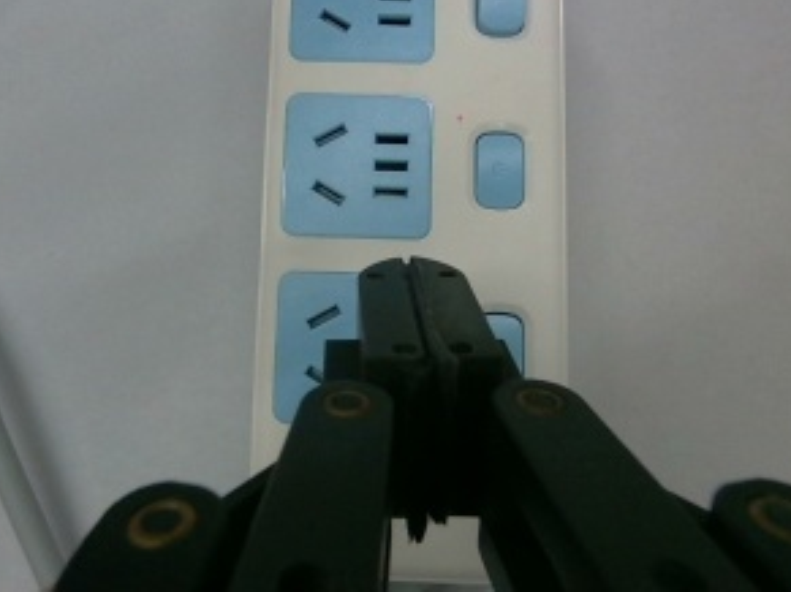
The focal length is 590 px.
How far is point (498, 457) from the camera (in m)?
0.071
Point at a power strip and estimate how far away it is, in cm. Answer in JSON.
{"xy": [417, 99], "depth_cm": 13.9}
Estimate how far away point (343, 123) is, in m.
0.138
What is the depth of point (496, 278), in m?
0.134
